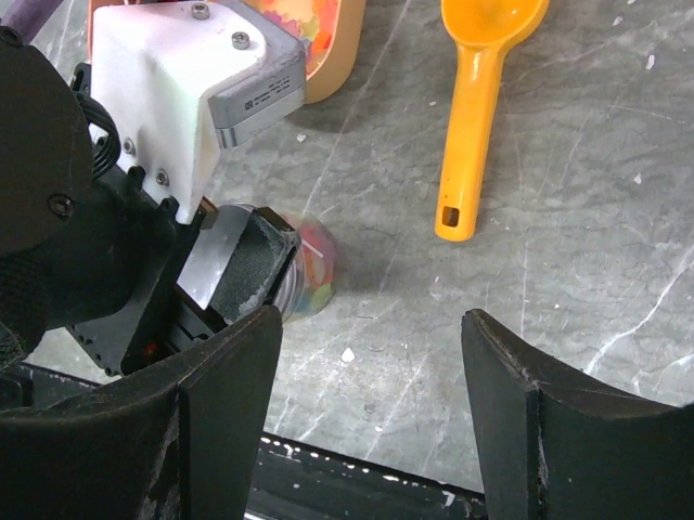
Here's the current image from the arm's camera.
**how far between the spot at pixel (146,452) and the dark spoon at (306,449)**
I can't answer that: there isn't a dark spoon in the photo.

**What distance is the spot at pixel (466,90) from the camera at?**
Maybe 26.1 centimeters.

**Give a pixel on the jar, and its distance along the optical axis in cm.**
(312,272), 30.8 centimeters

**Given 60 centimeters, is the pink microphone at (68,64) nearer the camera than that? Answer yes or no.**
I can't answer that: there isn't a pink microphone in the photo.

